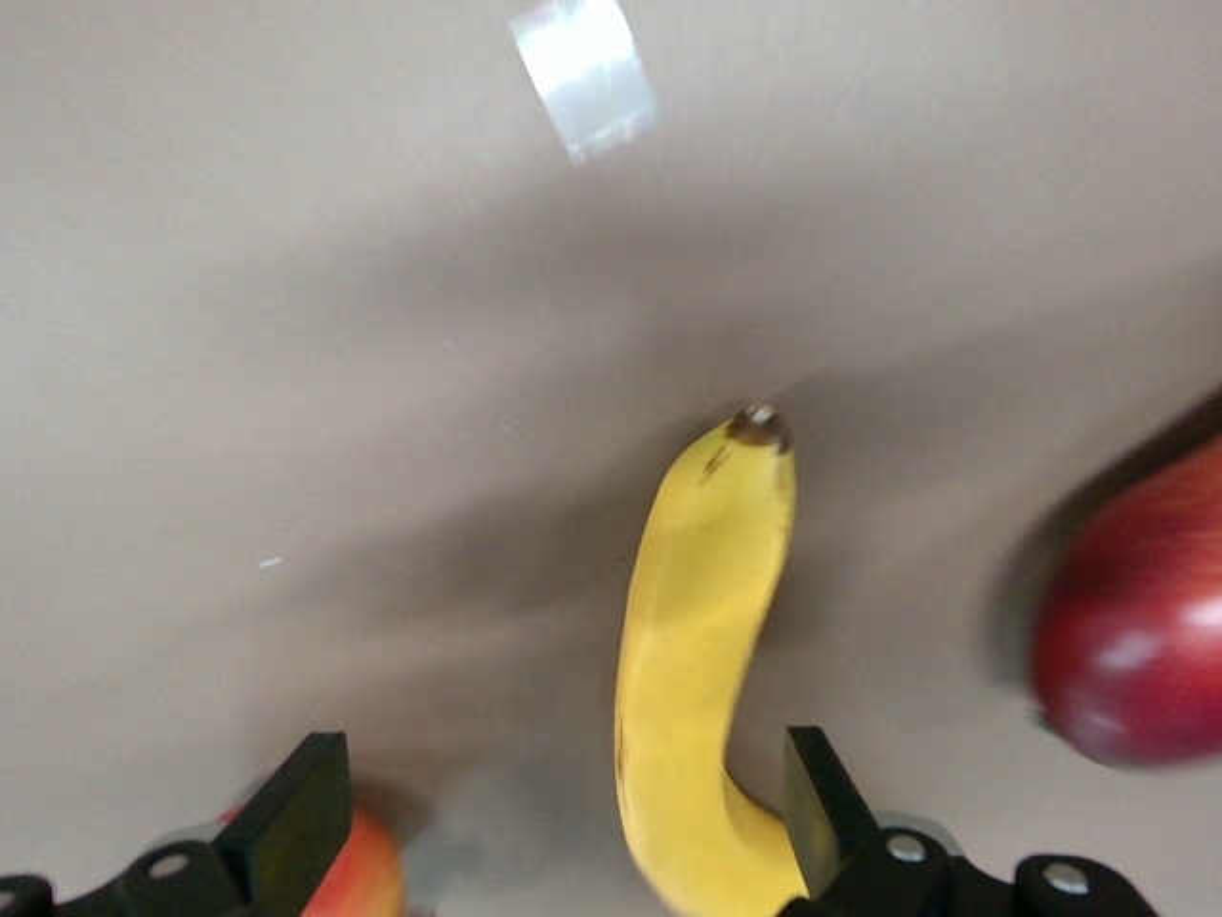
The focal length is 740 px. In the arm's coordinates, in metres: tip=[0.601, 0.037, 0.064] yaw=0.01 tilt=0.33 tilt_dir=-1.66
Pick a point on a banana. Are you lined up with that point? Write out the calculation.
Banana: pixel (715, 854)
Spot straight below the gripper: (589, 581)
Error right in the picture: about 0.037 m
Error up in the picture: about -0.075 m
Picture right, in the arm's axes = (cos(yaw), sin(yaw)) = (cos(0.01), sin(0.01)) = (1.000, 0.010)
Picture up, in the arm's axes = (-sin(yaw), cos(yaw)) = (-0.010, 1.000)
Move = error right * picture right + error up * picture up = 0.037 * (1.000, 0.010) + (-0.075) * (-0.010, 1.000) = (0.038, -0.075) m
Goal = tip + move = (0.601, 0.037) + (0.038, -0.075) = (0.639, -0.038) m
Distance to move = sqrt(0.038^2 + (-0.075)^2) = 0.084 m
Lined up (within 0.02 m)? 0.084 >= 0.02, so no
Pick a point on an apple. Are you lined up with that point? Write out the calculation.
Apple: pixel (1127, 640)
Spot straight below the gripper: (589, 581)
Error right in the picture: about 0.131 m
Error up in the picture: about 0.012 m, ignoring height (the point only appears below the landing spot because of the viewpoint)
Picture right, in the arm's axes = (cos(yaw), sin(yaw)) = (cos(0.01), sin(0.01)) = (1.000, 0.010)
Picture up, in the arm's axes = (-sin(yaw), cos(yaw)) = (-0.010, 1.000)
Move = error right * picture right + error up * picture up = 0.131 * (1.000, 0.010) + 0.012 * (-0.010, 1.000) = (0.131, 0.013) m
Goal = tip + move = (0.601, 0.037) + (0.131, 0.013) = (0.732, 0.050) m
Distance to move = sqrt(0.131^2 + 0.013^2) = 0.132 m
Lined up (within 0.02 m)? 0.132 >= 0.02, so no
